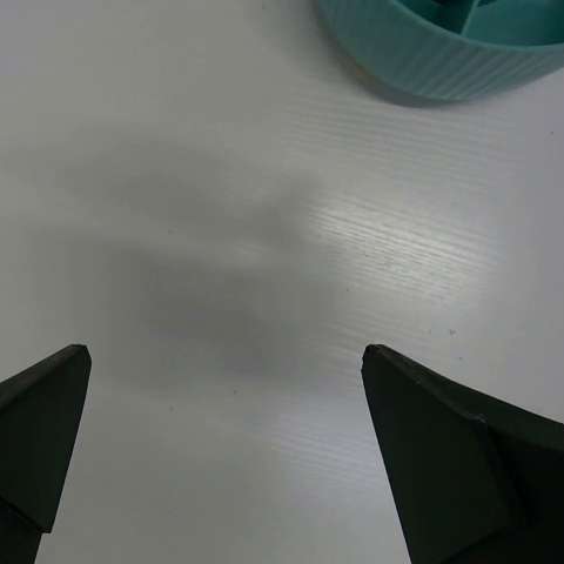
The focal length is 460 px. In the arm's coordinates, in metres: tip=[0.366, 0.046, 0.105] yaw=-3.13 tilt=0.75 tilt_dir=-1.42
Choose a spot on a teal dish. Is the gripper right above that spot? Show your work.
Teal dish: pixel (444, 49)
Going straight down, the gripper lands at: (253, 300)
Gap right in the picture ~ 0.076 m
Gap up in the picture ~ 0.104 m
Picture right, in the arm's axes = (cos(yaw), sin(yaw)) = (cos(-3.13), sin(-3.13)) = (-1.000, -0.012)
Picture up, in the arm's axes = (-sin(yaw), cos(yaw)) = (0.012, -1.000)
Move = gap right * picture right + gap up * picture up = 0.076 * (-1.000, -0.012) + 0.104 * (0.012, -1.000) = (-0.075, -0.105) m
Goal = tip + move = (0.366, 0.046) + (-0.075, -0.105) = (0.291, -0.059) m
Length of the move = sqrt((-0.075)**2 + (-0.105)**2) = 0.129 m
Lined up (within 0.02 m)? 0.129 >= 0.02, so no
